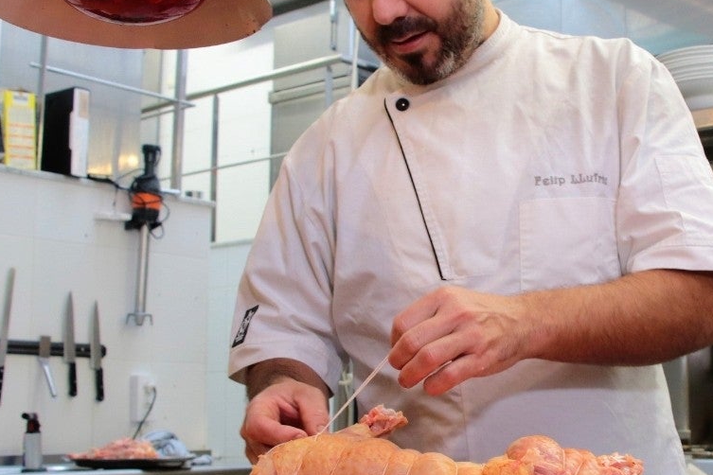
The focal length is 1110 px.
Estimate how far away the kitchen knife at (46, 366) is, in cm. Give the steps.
Edge pixels: (43, 335), (51, 398)
Real size parallel to the image plane ≈ 27.9 cm
Apparent size = √((51 - 43)² + (398 - 335)²) = 64 px
Depth = focal length · real size / apparent size = 1110 · 27.9 / 64 = 483.9 cm
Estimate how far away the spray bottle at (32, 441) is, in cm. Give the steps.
Edge pixels: (32, 412), (33, 471)
Real size parallel to the image plane ≈ 23.6 cm
Apparent size = √((33 - 32)² + (471 - 412)²) = 59 px
Depth = focal length · real size / apparent size = 1110 · 23.6 / 59 = 444.0 cm
